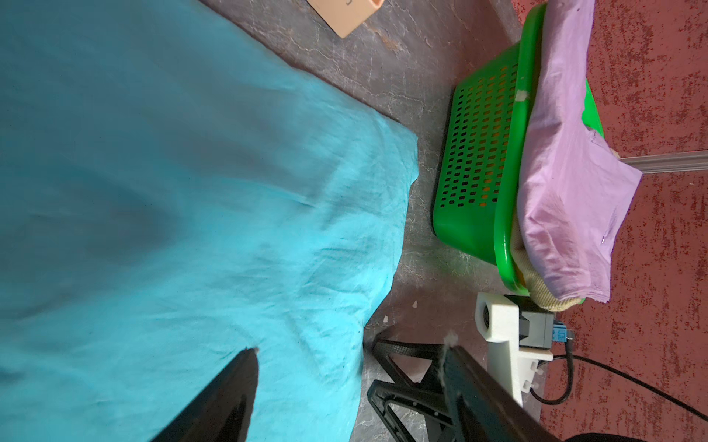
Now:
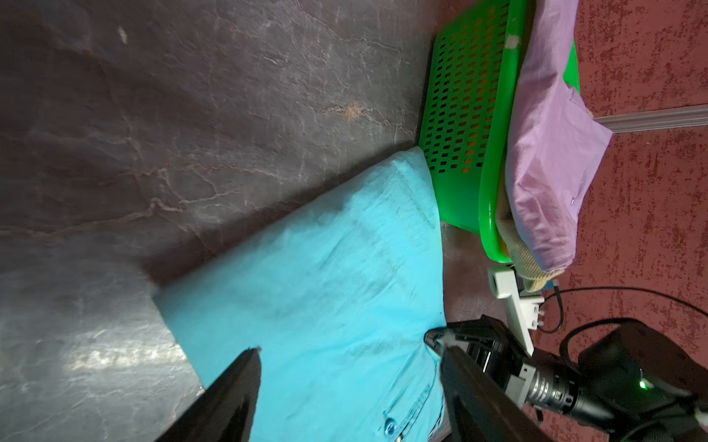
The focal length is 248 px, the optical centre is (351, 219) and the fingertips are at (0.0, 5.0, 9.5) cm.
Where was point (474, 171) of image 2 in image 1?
[490, 205]
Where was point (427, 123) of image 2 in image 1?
[447, 162]
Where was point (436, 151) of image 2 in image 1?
[455, 186]
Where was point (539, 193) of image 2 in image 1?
[553, 227]
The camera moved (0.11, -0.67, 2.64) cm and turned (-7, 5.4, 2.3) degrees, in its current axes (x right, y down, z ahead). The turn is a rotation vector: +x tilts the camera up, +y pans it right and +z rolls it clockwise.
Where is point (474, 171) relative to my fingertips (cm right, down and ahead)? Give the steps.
Match in image 1: (490, 205)
Lens distortion: small
Without the rotation = (490, 205) rotated by (7, -5.4, -2.3) degrees = (461, 171)
Shift in x = 461 - 474 = -13 px
Pixels from centre = 461 - 351 = 110 px
Depth = (focal length * move right - pixels from centre * move ahead) / shift = (248 * 0.11 - 110 * 2.64) / (-13) = (27.28 - 290.4) / (-13) = -263.12 / (-13) = 20.2 cm
Right of the camera ~ 10.0 cm
Down from the camera ~ -3.7 cm
Offset = (right, down, depth) - fingertips = (10.0, -3.7, 20.2) - (0.0, 5.0, 9.5) = (10.0, -8.7, 10.7) cm
Between the fingers? no
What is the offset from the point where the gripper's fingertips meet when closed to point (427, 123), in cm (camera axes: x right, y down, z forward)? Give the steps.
Match in image 1: (447, 162)
Lens distortion: small
Without the rotation = (447, 162) rotated by (7, -5.4, -2.3) degrees = (421, 128)
Shift in x = 421 - 427 = -6 px, too small to triangulate
Estimated depth ~ 25.8 cm
Right of the camera ~ 7.8 cm
Down from the camera ~ -9.3 cm
Offset = (right, down, depth) - fingertips = (7.8, -9.3, 25.8) - (0.0, 5.0, 9.5) = (7.8, -14.3, 16.3) cm
Between the fingers? no
